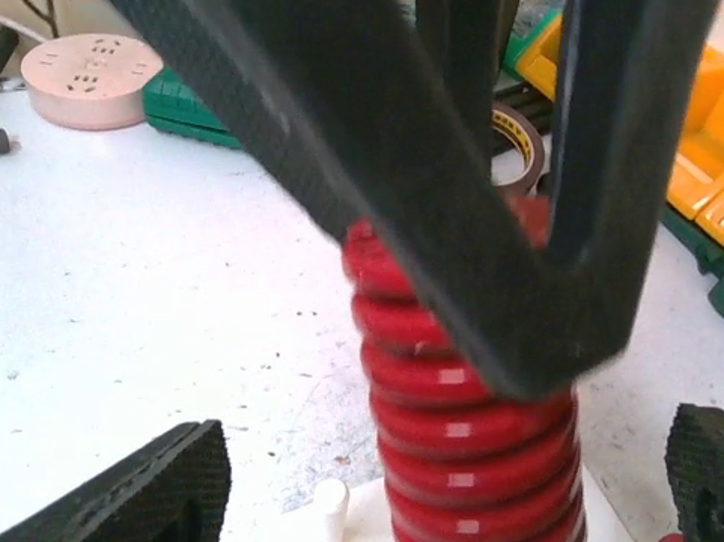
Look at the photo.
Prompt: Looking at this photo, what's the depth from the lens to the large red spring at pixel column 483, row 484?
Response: 96 millimeters

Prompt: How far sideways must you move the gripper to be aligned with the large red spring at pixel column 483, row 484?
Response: 7 millimeters to the right

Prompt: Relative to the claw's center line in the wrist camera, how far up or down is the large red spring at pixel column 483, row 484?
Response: 6 millimeters down

